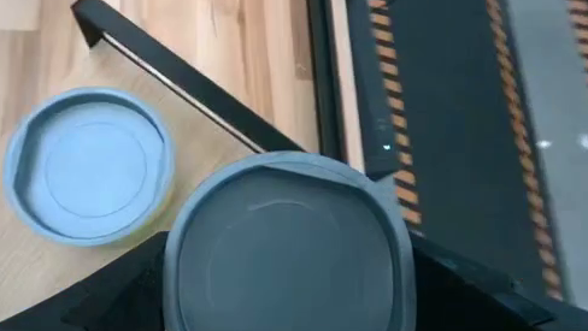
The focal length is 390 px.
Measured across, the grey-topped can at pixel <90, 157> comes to 65mm.
